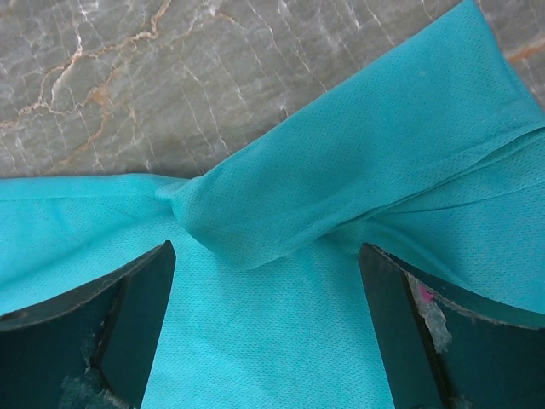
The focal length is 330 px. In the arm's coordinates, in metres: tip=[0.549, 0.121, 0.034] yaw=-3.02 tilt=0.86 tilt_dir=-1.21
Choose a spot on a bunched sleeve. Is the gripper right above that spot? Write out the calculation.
Bunched sleeve: pixel (282, 201)
Where the gripper would land: (276, 245)
Gap right in the image ≈ 0.004 m
Gap up in the image ≈ 0.022 m
Image right, in the arm's axes = (cos(yaw), sin(yaw)) = (cos(-3.02), sin(-3.02)) = (-0.993, -0.121)
Image up, in the arm's axes = (-sin(yaw), cos(yaw)) = (0.121, -0.993)
Move = gap right × image right + gap up × image up = 0.004 × (-0.993, -0.121) + 0.022 × (0.121, -0.993) = (-0.001, -0.022) m
New position = tip + move = (0.549, 0.121) + (-0.001, -0.022) = (0.548, 0.099) m
Distance to move = √((-0.001)² + (-0.022)²) = 0.022 m
Lined up (within 0.02 m)? 0.022 ≥ 0.02, so no
